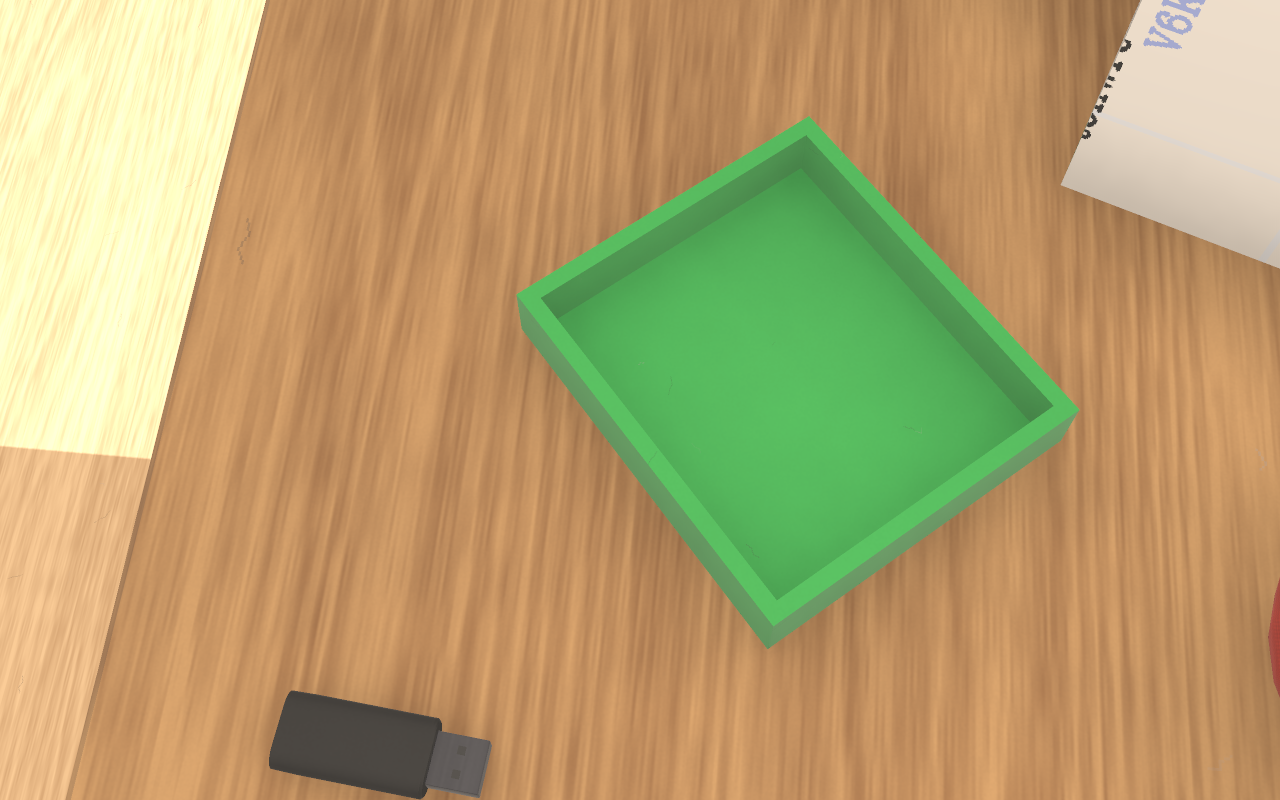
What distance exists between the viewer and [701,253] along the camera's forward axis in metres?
0.394

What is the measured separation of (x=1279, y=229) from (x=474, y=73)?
214 mm

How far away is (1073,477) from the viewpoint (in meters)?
0.370

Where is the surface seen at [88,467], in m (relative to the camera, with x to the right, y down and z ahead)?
(-0.401, 0.049, 1.114)

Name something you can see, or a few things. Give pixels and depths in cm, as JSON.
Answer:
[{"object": "USB stick", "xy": [375, 748], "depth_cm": 33.4}]

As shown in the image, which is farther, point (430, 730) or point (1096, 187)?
point (1096, 187)

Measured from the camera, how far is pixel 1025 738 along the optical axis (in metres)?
0.343

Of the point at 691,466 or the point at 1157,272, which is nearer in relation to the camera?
the point at 691,466

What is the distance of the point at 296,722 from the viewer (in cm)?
33.7

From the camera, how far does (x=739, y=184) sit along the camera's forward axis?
39.0 centimetres

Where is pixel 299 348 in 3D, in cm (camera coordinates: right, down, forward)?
(-8.6, -1.3, 38.6)

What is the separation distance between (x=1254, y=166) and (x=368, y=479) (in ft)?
0.741

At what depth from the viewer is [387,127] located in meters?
0.415

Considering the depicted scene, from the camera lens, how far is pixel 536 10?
0.432m

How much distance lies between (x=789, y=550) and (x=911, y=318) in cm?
7.0

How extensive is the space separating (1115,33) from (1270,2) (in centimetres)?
10.6

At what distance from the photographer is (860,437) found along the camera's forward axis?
0.372 m

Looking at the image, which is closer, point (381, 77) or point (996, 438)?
point (996, 438)
